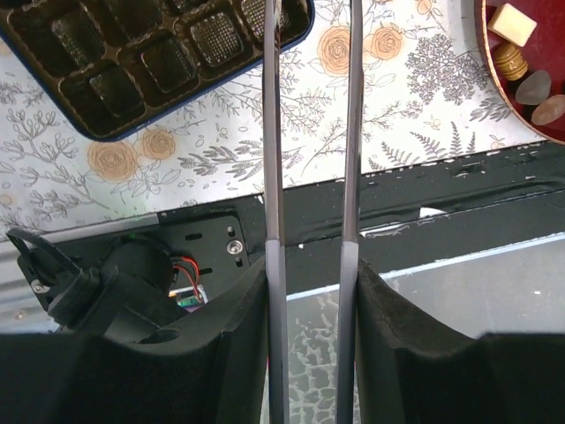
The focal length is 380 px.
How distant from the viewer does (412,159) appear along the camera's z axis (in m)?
0.37

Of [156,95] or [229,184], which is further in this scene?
[229,184]

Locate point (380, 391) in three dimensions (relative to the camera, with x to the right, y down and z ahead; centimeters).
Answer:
(2.1, 3.9, 7.9)

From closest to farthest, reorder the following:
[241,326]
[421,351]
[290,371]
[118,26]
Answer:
[421,351] < [241,326] < [118,26] < [290,371]

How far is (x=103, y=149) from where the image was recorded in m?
0.33

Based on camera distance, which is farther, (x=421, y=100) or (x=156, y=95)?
(x=421, y=100)

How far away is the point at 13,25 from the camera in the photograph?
24.6 centimetres

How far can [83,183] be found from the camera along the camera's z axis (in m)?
0.34

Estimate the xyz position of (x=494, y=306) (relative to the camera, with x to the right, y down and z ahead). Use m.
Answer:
(0.271, 0.121, 0.457)

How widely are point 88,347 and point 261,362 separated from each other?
86 mm

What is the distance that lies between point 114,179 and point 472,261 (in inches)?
15.20

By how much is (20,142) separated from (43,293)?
0.467 feet

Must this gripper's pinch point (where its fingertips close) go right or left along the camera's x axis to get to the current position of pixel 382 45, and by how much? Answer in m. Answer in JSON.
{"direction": "right", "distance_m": 0.074}

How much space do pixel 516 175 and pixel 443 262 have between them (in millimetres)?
123

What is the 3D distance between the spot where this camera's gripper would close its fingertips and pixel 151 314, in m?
0.16

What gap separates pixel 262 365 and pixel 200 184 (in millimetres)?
256

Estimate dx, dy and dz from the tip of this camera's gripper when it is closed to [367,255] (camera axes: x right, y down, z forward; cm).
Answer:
(8.0, 2.7, 25.4)

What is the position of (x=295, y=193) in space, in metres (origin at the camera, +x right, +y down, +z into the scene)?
(0.013, -0.017, 0.367)

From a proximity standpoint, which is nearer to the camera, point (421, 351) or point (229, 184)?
point (421, 351)

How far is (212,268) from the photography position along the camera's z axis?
385mm

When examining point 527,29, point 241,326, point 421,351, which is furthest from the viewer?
point 527,29

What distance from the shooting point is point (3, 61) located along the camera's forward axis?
0.985ft

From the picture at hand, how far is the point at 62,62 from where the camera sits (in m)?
0.26

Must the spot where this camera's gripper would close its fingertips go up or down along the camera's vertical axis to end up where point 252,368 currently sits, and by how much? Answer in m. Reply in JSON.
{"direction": "down", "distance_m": 0.022}

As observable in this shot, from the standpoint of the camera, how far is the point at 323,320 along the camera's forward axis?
43.3 centimetres

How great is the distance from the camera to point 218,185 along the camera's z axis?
35.6 cm

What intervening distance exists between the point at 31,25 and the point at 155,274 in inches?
7.67
